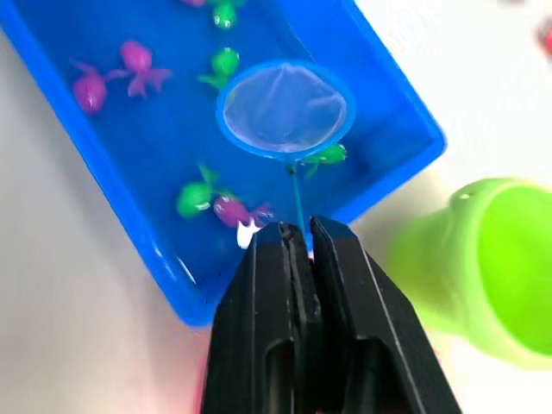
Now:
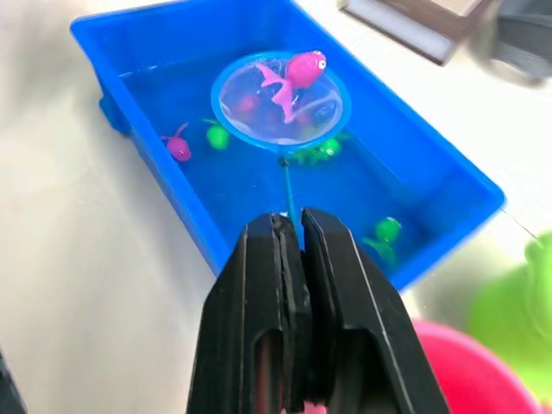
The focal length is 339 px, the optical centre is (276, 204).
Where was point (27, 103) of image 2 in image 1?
out of view
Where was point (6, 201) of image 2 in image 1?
out of view
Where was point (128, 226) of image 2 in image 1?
[7, 123]
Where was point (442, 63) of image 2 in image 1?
out of view
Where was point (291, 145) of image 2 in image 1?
moved
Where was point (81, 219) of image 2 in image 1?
out of view
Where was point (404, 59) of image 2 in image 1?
out of view
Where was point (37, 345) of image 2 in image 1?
out of view
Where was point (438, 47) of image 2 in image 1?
out of view
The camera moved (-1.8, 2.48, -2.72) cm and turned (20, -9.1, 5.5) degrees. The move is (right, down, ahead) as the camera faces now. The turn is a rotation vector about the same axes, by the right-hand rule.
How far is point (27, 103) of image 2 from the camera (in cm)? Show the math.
Same point in image 1: out of view, so can't triangulate
Depth by eye ≈ 30.9 cm
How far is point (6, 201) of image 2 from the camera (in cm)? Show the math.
Same point in image 1: out of view, so can't triangulate
Depth by eye ≈ 25.8 cm
